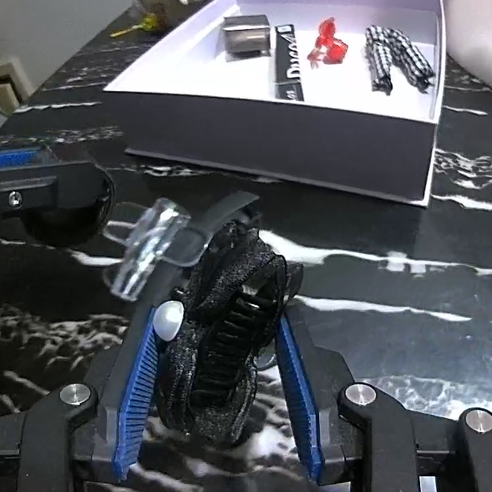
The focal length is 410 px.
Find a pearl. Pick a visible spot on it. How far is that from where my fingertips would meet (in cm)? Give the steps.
Where the fingertips would meet: pixel (222, 320), depth ~ 12.9 cm
Pearl: pixel (169, 318), depth ~ 10.5 cm
Forward = object depth - fingertip depth = 10.5 - 12.9 = -2.4 cm
Right of the fingertips ~ -1.4 cm
Down from the fingertips ~ -0.7 cm
Straight-line distance = sqrt(forward**2 + right**2 + down**2) = sqrt((-2.4)**2 + (-1.4)**2 + (-0.7)**2) = 2.9 cm
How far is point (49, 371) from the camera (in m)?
0.20
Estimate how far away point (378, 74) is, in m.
0.29
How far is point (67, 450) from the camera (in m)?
0.06
